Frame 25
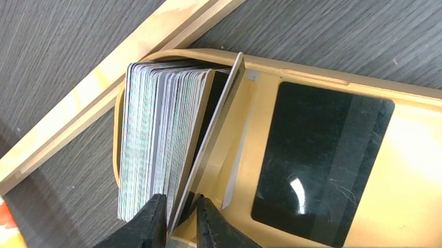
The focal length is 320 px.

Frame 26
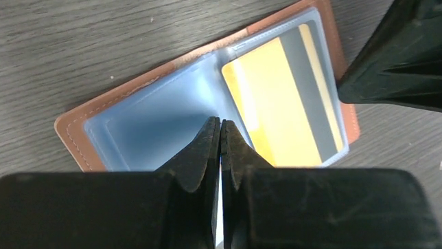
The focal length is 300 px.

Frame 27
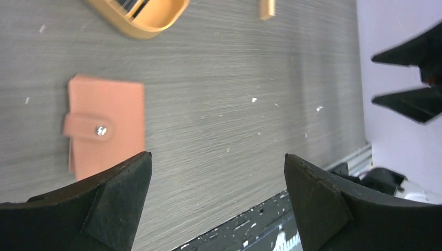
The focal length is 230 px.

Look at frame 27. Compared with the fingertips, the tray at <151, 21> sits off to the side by eight centimetres left.
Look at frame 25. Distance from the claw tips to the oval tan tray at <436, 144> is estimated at twelve centimetres.
